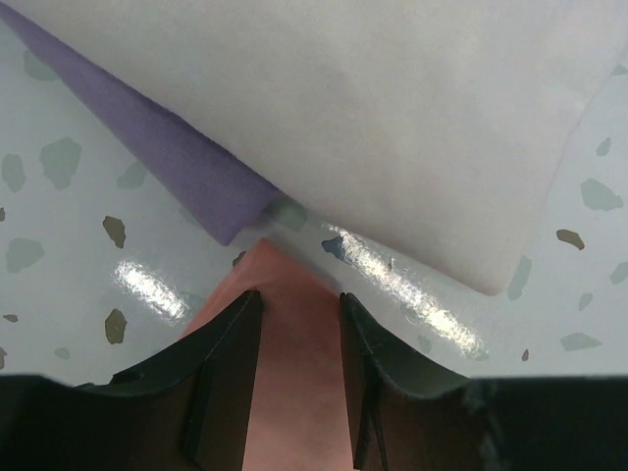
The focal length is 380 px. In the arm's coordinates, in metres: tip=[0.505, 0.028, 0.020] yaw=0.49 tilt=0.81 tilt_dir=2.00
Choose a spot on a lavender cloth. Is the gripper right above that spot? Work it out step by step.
Lavender cloth: at (221, 191)
Spot straight below the gripper: (299, 301)
Error right in the image: about -0.025 m
Error up in the image: about 0.040 m
Image right, in the arm's axes = (cos(yaw), sin(yaw)) = (cos(0.49), sin(0.49)) = (0.882, 0.471)
Image up, in the arm's axes = (-sin(yaw), cos(yaw)) = (-0.471, 0.882)
Move = error right * image right + error up * image up = -0.025 * (0.882, 0.471) + 0.040 * (-0.471, 0.882) = (-0.041, 0.024) m
Goal = tip + move = (0.505, 0.028) + (-0.041, 0.024) = (0.464, 0.052) m
Distance to move = sqrt((-0.041)^2 + 0.024^2) = 0.048 m
Lined up (within 0.02 m)? 0.048 >= 0.02, so no
